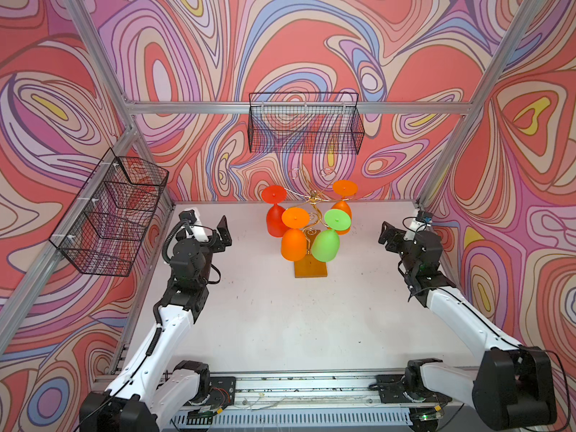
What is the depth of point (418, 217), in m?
0.727
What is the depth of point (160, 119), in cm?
96.8
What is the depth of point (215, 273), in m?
0.709
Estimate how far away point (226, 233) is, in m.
0.698
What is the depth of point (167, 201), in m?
1.233
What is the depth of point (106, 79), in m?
0.825
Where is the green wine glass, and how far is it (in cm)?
(325, 243), 80.4 cm
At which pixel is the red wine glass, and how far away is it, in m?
(275, 194), 0.787 m
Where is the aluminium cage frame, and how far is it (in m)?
(5, 328), 0.495 m
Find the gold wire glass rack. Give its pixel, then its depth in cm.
(308, 267), 100.1 cm
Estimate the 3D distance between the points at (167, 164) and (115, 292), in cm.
54.6
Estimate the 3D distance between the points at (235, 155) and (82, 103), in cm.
51.1
